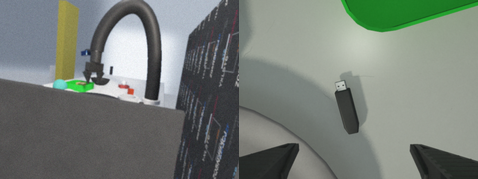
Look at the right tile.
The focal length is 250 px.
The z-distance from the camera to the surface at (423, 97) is 19 cm.
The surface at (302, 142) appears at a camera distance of 18 cm.
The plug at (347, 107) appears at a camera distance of 19 cm.
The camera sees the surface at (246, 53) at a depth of 19 cm.
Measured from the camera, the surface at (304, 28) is 18 cm away.
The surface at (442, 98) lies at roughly 19 cm from the camera.
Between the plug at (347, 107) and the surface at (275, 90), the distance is 6 cm.
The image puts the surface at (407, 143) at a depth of 20 cm.
